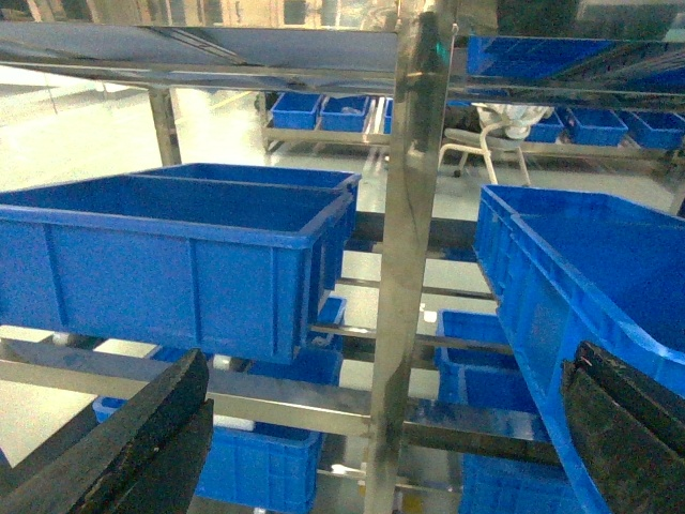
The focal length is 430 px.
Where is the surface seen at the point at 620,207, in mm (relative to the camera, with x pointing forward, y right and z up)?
(996, 623, 140)

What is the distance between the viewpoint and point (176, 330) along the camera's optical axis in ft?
1.788

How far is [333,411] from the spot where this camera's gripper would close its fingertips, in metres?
0.410

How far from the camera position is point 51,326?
57.8 cm

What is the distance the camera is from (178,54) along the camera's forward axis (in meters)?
0.508

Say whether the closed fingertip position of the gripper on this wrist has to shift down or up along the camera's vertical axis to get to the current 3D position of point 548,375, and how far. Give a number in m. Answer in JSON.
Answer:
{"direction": "down", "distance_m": 0.096}

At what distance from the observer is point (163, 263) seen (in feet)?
1.679

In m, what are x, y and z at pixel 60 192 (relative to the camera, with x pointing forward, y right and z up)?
(0.696, -0.469, 0.122)

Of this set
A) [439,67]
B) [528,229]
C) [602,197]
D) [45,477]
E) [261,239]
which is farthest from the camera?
[602,197]

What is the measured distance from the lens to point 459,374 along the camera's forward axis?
37.87 inches

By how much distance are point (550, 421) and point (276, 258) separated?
1.111 feet

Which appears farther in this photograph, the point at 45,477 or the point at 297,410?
the point at 297,410

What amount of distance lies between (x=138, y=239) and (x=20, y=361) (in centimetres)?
22.5

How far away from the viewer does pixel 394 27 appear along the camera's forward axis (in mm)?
299

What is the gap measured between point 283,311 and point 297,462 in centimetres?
36.6

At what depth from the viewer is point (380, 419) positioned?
0.478m

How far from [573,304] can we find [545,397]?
0.409 feet

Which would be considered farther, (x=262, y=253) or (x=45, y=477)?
(x=262, y=253)

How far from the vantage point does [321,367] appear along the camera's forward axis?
1.027 m

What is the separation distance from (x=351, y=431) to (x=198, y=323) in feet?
0.741

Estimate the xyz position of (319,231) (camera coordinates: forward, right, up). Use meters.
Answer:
(0.514, -0.038, 0.042)

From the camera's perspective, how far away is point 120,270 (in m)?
0.527

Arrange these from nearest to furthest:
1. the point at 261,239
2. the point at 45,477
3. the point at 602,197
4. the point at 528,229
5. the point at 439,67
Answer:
the point at 45,477 < the point at 439,67 < the point at 261,239 < the point at 528,229 < the point at 602,197

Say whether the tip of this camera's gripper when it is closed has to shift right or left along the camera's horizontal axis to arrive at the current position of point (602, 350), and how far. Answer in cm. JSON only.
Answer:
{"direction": "right", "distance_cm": 4.4}

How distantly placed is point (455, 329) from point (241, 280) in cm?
90.8

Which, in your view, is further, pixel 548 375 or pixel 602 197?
pixel 602 197

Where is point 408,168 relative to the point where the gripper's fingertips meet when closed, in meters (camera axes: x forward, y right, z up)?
(0.238, 0.036, 0.100)
